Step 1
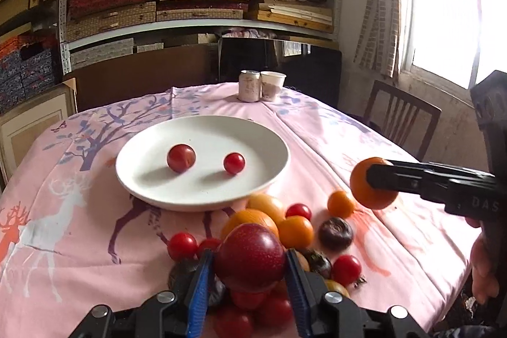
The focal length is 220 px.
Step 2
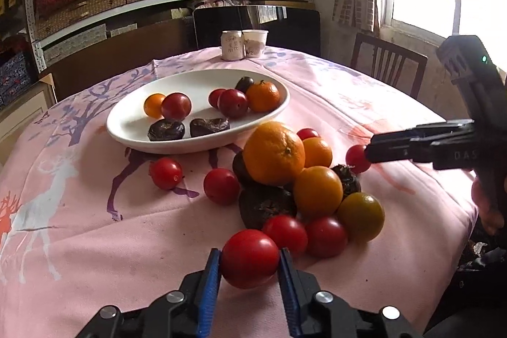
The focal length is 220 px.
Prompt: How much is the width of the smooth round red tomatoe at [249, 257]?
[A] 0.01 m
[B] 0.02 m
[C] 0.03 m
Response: C

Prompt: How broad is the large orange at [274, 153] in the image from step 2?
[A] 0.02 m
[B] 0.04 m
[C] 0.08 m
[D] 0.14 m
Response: B

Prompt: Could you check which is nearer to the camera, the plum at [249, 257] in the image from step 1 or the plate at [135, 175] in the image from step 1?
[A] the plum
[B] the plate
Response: A

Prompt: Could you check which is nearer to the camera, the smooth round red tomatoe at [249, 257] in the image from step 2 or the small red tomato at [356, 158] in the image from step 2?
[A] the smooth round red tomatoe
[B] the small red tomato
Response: A

